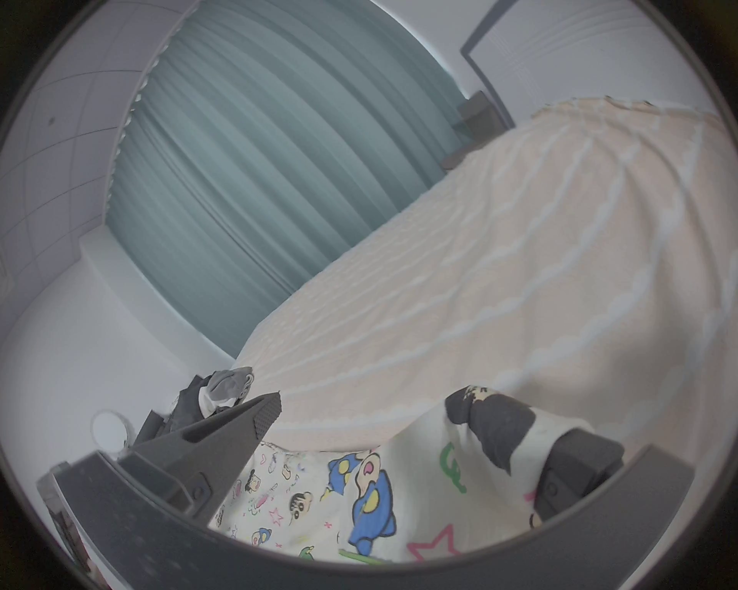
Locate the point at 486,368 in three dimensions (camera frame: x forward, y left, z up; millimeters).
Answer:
(157, -107, -66)

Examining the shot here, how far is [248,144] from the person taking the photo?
93.9 cm

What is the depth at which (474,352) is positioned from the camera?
7.01 inches

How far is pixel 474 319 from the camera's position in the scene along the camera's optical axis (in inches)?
8.05

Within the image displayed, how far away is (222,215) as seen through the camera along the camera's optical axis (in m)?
1.197

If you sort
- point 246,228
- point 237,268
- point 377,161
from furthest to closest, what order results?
1. point 237,268
2. point 246,228
3. point 377,161

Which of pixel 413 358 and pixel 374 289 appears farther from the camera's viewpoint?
pixel 374 289

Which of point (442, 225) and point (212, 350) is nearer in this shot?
point (442, 225)

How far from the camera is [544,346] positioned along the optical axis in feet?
0.416

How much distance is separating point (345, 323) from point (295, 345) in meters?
0.220

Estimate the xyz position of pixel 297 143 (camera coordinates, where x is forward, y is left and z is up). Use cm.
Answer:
(95.2, 42.1, 89.0)

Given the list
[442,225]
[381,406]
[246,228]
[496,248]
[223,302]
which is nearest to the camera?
[381,406]

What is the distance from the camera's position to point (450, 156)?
3.192ft

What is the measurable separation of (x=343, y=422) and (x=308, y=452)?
0.207 ft

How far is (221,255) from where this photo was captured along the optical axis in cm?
139.6

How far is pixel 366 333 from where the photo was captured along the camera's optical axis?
344 millimetres

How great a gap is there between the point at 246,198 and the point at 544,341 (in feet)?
5.156

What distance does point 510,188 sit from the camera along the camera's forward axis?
257 mm

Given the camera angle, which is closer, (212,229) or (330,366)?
(330,366)

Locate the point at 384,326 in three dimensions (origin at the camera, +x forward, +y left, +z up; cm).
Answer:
(32.4, -2.5, -5.2)

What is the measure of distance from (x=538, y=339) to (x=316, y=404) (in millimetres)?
309

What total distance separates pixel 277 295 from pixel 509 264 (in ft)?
5.441

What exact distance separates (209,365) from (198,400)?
207.2 cm
